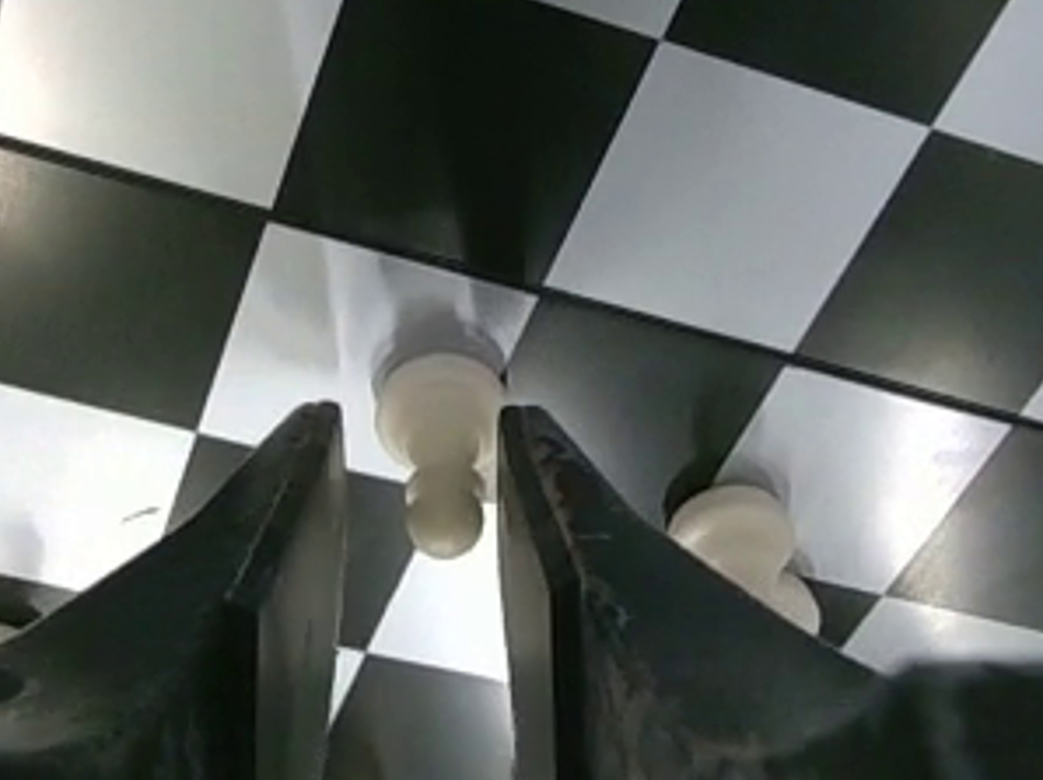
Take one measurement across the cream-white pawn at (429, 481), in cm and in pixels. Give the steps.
True size ≈ 2.2 cm
Edges: (420, 552), (446, 354)
Size in the image = √((446 − 420)² + (552 − 354)²) = 200 px
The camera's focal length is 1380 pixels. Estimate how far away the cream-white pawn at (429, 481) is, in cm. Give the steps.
Distance from the camera = focal length × true size / size in the image = 1380 × 2.2 / 200 = 15.2 cm
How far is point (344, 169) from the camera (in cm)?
14.5
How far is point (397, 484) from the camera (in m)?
0.17
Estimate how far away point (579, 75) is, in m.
0.14
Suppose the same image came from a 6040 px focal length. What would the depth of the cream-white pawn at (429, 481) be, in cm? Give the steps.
Distance from the camera = focal length × true size / size in the image = 6040 × 2.2 / 200 = 66.4 cm
